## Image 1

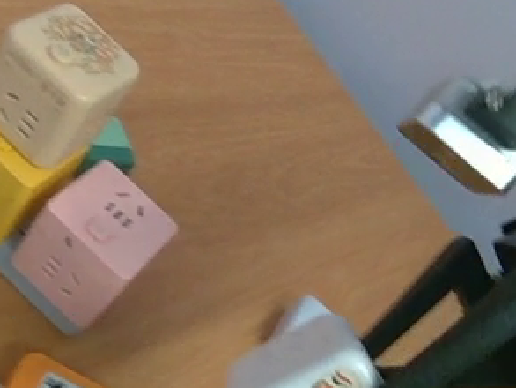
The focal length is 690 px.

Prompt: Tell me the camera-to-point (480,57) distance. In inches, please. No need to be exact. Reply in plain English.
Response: I'd say 31 in.

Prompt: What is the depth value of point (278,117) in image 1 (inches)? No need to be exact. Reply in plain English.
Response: 27 in, roughly.

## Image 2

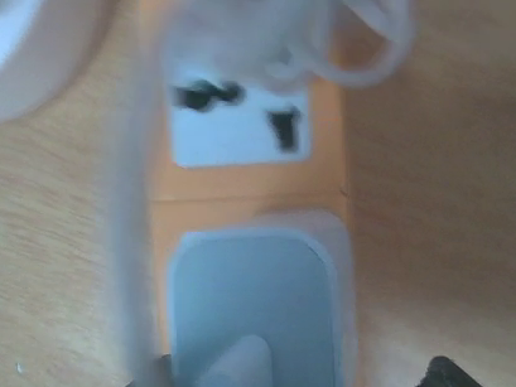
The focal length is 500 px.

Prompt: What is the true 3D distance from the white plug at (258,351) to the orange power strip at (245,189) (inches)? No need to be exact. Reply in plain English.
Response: Just about 2 in.

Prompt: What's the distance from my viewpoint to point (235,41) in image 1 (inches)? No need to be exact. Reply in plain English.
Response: Maybe 29 in.

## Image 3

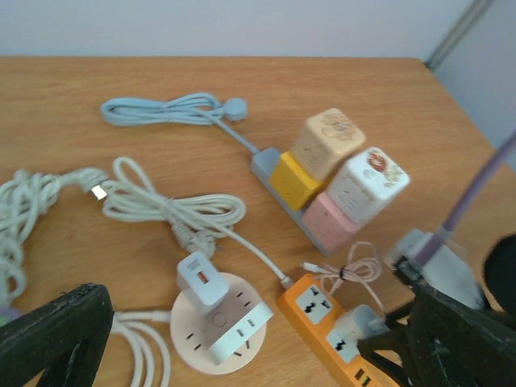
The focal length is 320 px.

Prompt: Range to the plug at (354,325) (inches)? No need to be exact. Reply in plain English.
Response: It's 13 in away.

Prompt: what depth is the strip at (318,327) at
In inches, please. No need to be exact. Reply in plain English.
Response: It's about 14 in away.

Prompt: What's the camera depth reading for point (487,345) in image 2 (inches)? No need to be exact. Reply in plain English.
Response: About 5 in from the camera.

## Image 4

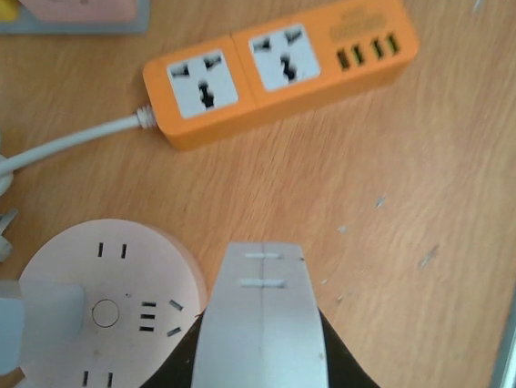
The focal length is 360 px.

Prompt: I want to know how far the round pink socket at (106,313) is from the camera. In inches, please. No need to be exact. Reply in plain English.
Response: Roughly 7 in from the viewpoint.

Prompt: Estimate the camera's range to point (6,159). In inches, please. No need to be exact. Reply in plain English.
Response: It's 8 in away.

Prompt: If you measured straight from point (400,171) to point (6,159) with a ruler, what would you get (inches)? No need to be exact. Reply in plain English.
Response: approx 9 in

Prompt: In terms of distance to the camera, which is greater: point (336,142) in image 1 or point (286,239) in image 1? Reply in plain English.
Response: Point (336,142) in image 1 is deeper.

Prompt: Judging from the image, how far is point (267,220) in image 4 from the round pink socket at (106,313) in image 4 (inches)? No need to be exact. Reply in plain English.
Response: Around 4 in.

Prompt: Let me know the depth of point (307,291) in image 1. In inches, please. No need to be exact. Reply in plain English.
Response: Depth: 22 in.

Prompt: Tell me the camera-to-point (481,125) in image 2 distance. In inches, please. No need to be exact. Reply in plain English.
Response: Close to 5 in.

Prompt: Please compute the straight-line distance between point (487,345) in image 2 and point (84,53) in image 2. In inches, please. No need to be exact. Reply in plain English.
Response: Somewhere around 6 in.

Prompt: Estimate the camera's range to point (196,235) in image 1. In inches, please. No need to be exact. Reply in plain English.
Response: About 21 in.

